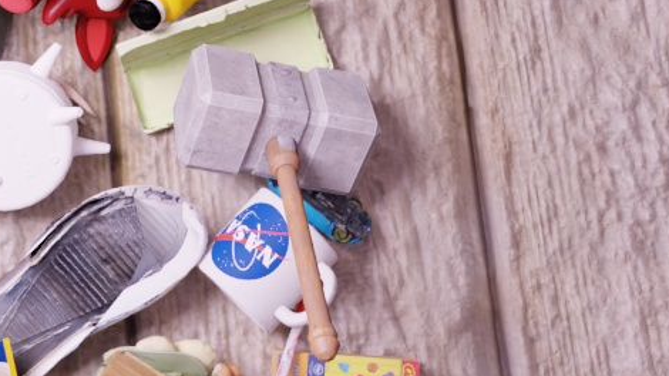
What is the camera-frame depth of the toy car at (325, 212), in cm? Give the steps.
Edges: (273, 192), (368, 212)
Real size across the view ≈ 8.7 cm
Apparent size = sqrt((368 - 273)^2 + (212 - 192)^2) = 97 px
Focal length ≈ 1310 px
Depth = focal length * real size / apparent size = 1310 * 8.7 / 97 = 117.5 cm
